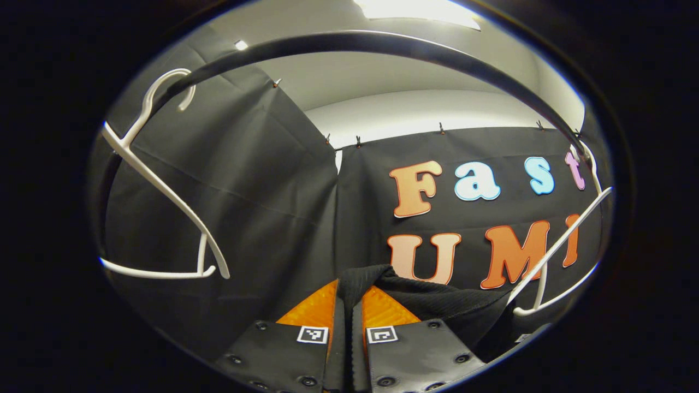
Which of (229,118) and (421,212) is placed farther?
(421,212)

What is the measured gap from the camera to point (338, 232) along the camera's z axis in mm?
902

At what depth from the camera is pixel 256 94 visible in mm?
474

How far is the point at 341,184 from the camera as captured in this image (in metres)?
1.041

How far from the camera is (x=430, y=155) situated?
834mm

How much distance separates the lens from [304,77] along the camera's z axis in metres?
1.142

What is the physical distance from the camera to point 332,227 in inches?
35.06

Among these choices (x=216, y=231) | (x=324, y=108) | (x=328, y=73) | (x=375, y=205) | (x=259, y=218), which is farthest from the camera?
(x=324, y=108)

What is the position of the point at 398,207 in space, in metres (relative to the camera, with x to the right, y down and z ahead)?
(0.245, 0.047, 0.821)

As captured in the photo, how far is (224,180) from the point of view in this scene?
0.418 meters

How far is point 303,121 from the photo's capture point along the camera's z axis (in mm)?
795

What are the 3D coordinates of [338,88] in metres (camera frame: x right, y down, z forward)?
(-0.089, -1.182, 1.328)

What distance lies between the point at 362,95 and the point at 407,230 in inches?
59.02

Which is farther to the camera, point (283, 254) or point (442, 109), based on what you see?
point (442, 109)

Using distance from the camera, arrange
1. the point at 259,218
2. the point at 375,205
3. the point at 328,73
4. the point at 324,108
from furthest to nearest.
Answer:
the point at 324,108, the point at 328,73, the point at 375,205, the point at 259,218

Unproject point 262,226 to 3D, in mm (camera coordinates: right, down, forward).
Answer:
(-296, 107, 549)

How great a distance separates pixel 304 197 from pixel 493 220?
86.4cm

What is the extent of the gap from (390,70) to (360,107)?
0.526 m

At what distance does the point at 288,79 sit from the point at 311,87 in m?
0.241

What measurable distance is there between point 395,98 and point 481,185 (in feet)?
4.093

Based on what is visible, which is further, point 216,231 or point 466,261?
point 466,261

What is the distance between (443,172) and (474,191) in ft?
0.631

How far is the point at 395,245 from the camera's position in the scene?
0.765m
